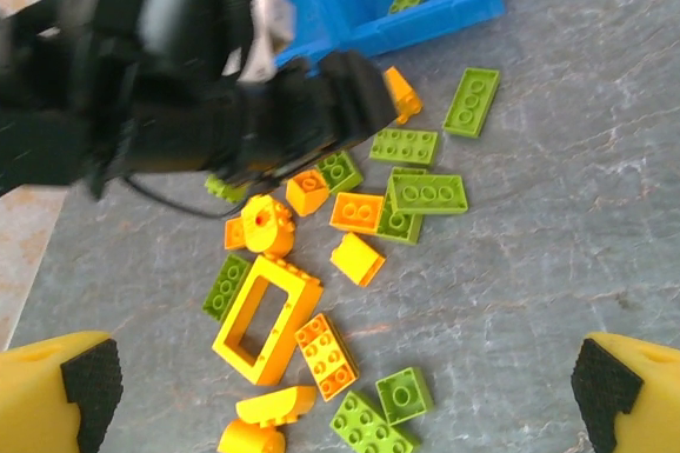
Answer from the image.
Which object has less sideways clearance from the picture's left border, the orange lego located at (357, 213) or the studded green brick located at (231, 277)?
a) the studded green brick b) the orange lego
a)
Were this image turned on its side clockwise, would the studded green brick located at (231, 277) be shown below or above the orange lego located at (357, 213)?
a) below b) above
b)
